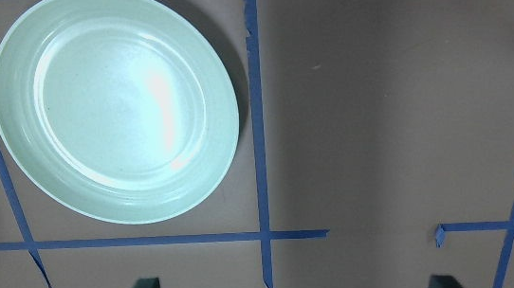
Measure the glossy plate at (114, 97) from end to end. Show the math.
True span ≈ 19.3 cm
Edge pixels: (23, 14), (205, 196)
Span in pixels = √((205 − 23)² + (196 − 14)²) = 257 px
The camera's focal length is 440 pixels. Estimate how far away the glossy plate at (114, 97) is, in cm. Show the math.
Depth = focal length × true span ÷ span in pixels = 440 × 19.3 ÷ 257 = 33.0 cm
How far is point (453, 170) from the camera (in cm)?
39.5
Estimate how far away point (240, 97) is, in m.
0.367
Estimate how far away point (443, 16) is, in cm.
33.5
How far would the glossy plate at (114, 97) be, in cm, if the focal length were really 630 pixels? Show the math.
Depth = focal length × true span ÷ span in pixels = 630 × 19.3 ÷ 257 = 47.3 cm
